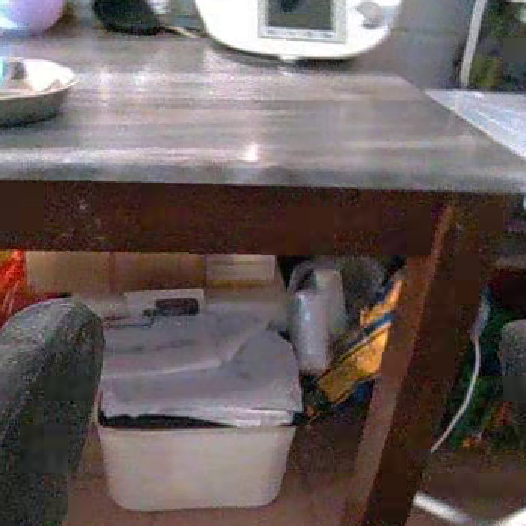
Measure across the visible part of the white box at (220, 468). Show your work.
Actual span ≈ 29.1 cm
Endpoints: (104, 467), (284, 469)
Span in the image = √((284 − 104)² + (469 − 467)²) = 180 px
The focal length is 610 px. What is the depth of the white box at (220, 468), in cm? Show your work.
Depth = focal length × actual span / span in the image = 610 × 29.1 / 180 = 98.6 cm
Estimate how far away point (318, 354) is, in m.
1.065
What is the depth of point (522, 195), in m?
0.507
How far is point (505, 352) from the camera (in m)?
0.104
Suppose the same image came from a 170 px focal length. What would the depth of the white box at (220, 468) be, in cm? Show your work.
Depth = focal length × actual span / span in the image = 170 × 29.1 / 180 = 27.5 cm
